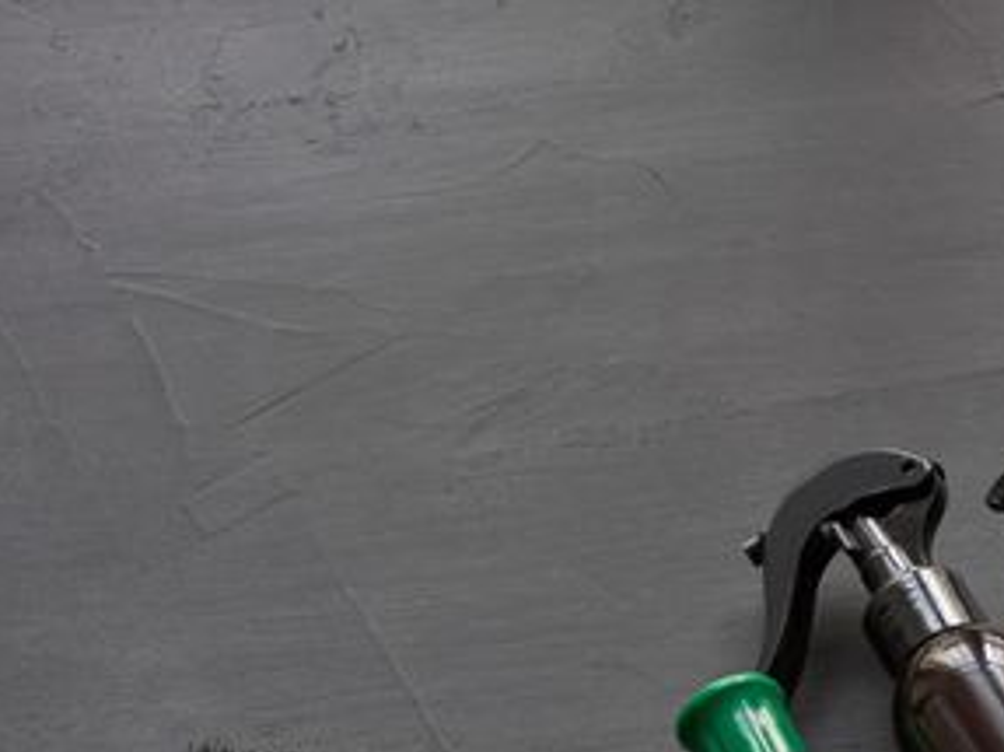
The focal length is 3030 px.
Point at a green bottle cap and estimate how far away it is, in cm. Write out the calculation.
Location: (739, 729)
Edges: (680, 739), (792, 718)
Size in the image = sqrt((792 - 680)^2 + (739 - 718)^2) = 114 px
True size ≈ 2.7 cm
Distance = focal length * true size / size in the image = 3030 * 2.7 / 114 = 71.8 cm
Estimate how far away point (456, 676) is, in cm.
78.7
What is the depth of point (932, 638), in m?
0.737
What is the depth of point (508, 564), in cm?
80.6
